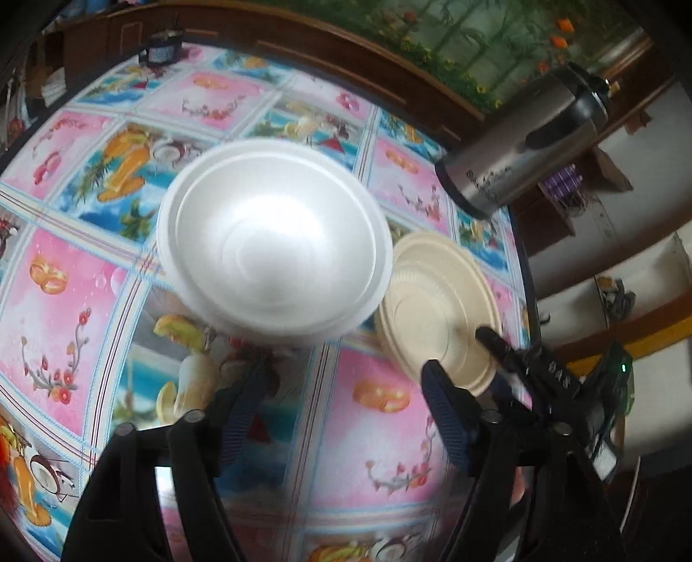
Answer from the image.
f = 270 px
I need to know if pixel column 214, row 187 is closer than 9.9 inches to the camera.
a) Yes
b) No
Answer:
a)
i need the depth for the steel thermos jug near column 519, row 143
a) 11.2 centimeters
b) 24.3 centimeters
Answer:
b)
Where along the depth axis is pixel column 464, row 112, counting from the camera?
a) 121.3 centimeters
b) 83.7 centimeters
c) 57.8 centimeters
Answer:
b)
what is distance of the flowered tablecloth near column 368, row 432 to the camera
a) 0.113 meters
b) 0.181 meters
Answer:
b)
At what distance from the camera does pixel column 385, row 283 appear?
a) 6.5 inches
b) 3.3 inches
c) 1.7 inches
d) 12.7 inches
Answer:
a)
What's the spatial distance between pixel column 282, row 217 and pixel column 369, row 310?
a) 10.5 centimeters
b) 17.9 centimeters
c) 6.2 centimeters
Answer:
a)
